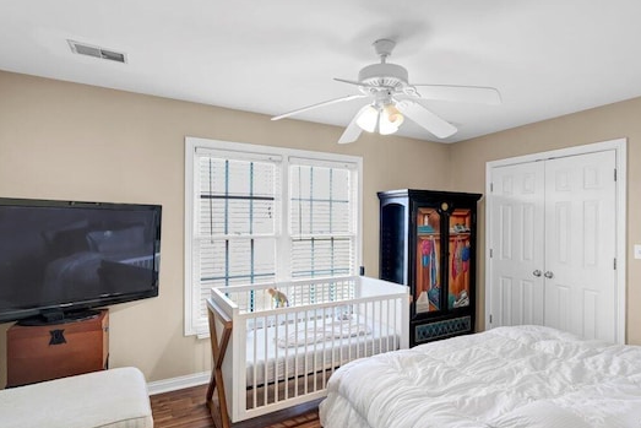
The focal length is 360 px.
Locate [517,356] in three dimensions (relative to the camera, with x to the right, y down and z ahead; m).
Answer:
(1.18, 0.85, 2.03)

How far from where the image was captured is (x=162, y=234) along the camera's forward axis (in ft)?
10.0

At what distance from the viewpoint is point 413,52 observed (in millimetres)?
2140

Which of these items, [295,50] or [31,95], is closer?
[295,50]

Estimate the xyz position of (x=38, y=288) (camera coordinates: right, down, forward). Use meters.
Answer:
(-1.75, 0.47, 2.39)

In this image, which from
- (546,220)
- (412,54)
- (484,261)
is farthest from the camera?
(484,261)

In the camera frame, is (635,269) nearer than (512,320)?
Yes

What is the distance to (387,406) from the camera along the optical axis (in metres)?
1.58

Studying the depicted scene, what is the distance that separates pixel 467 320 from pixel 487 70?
2.69m

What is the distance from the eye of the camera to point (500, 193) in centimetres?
382

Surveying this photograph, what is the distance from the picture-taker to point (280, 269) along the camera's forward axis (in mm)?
3482

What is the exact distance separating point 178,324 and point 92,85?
1.97 meters

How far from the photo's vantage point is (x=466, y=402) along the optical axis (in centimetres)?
151

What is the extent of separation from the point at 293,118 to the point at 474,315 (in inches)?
115

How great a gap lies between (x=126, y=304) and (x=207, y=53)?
1978 millimetres

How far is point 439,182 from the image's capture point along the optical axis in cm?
443

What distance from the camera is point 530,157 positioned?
351 centimetres

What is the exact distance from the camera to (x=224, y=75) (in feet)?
8.54

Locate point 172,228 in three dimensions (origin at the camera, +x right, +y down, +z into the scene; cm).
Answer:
(-122, 13, 310)

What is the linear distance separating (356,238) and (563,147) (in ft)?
7.15

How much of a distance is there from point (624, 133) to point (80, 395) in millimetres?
4122

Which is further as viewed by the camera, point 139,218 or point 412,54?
point 139,218

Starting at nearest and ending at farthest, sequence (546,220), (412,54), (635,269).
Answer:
1. (412,54)
2. (635,269)
3. (546,220)
